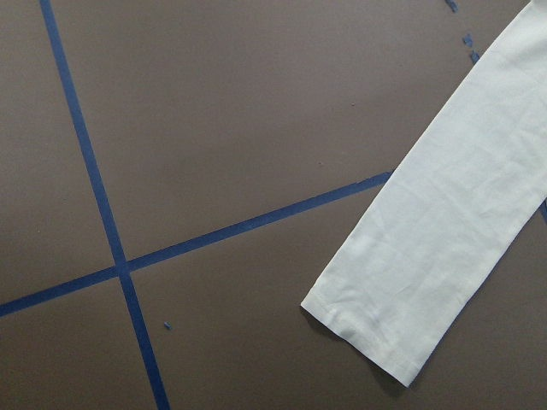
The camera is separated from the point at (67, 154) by 36.9 cm.
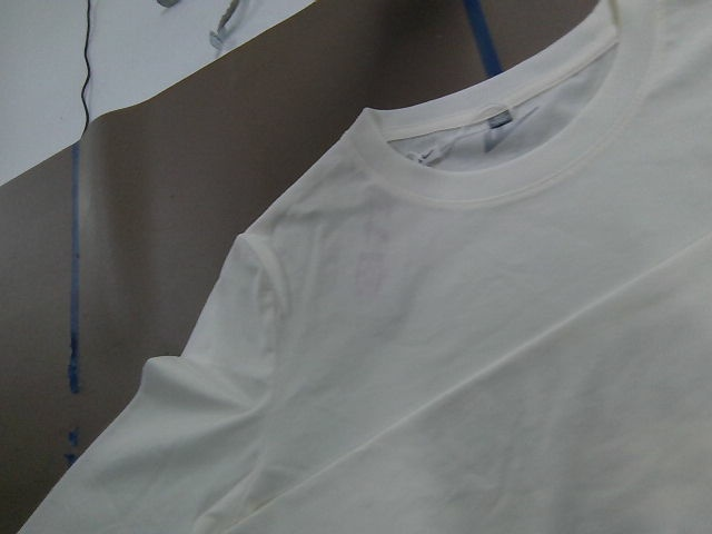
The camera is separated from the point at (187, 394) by 38.1 cm.
